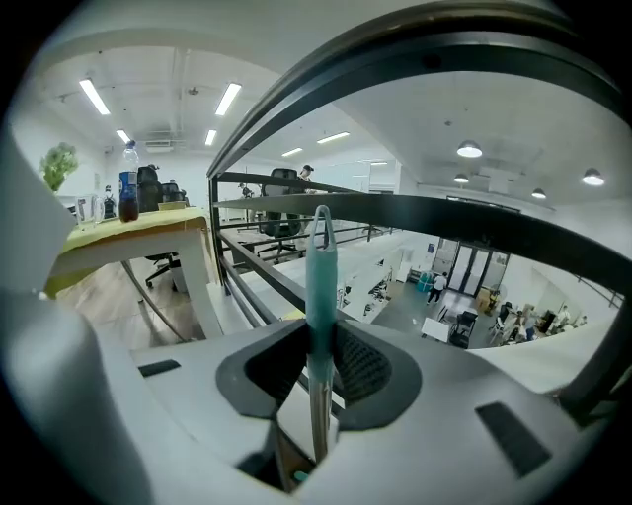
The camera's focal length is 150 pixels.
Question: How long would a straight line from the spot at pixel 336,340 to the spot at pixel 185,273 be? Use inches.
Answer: 15.9

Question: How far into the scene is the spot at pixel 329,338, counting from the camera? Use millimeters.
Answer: 99

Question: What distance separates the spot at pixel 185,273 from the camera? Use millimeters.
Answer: 294

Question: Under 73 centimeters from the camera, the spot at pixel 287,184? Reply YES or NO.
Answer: NO

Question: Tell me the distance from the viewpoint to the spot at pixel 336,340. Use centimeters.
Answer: 9.9

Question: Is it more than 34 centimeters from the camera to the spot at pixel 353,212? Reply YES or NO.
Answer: NO

